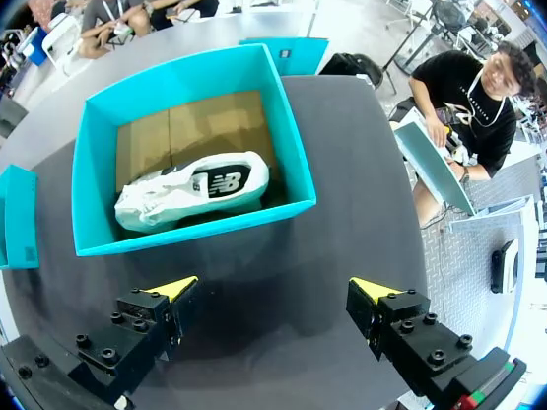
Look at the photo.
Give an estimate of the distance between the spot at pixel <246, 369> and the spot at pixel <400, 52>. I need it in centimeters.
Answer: 297.5
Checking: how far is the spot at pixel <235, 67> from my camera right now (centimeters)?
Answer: 33.3
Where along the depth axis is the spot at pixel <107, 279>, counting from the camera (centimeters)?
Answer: 32.8
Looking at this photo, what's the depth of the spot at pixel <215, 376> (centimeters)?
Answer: 32.1
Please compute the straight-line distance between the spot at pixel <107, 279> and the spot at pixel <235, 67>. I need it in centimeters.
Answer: 51.9
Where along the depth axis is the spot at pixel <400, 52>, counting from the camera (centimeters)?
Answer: 162.2
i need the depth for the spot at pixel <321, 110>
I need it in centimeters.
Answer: 43.7
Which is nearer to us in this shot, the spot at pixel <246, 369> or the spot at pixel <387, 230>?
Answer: spot at pixel <246, 369>
